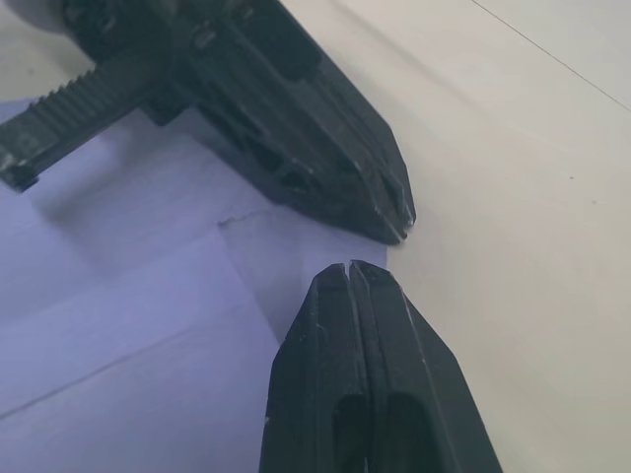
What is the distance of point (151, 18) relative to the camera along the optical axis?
8.2 centimetres

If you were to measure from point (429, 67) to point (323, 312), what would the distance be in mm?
148

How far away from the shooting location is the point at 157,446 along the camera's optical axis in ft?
0.256

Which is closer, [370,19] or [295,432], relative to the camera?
[295,432]

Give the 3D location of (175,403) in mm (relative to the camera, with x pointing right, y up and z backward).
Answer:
(-30, -36, -82)

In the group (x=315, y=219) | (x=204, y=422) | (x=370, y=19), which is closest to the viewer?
(x=204, y=422)

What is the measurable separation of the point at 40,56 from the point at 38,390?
0.367 ft

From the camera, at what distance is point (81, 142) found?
88 mm

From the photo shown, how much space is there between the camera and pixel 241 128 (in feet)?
0.306

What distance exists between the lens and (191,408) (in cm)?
8.2

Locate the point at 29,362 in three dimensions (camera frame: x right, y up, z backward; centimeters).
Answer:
(-6.2, -2.8, -8.2)

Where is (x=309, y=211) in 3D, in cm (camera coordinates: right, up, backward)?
(-0.2, 0.6, -11.2)

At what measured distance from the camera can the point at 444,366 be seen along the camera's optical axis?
0.063m

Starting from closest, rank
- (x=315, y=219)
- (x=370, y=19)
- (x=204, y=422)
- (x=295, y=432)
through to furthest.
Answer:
(x=295, y=432) < (x=204, y=422) < (x=315, y=219) < (x=370, y=19)

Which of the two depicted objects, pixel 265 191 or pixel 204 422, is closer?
pixel 204 422

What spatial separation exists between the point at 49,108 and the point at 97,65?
0.056 ft

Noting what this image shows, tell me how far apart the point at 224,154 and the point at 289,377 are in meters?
0.078

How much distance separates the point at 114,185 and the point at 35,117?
27 mm

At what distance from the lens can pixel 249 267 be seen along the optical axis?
102mm

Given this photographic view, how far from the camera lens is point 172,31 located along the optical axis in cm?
8.3

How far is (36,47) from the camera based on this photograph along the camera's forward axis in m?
0.132

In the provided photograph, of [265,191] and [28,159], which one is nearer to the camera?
[28,159]
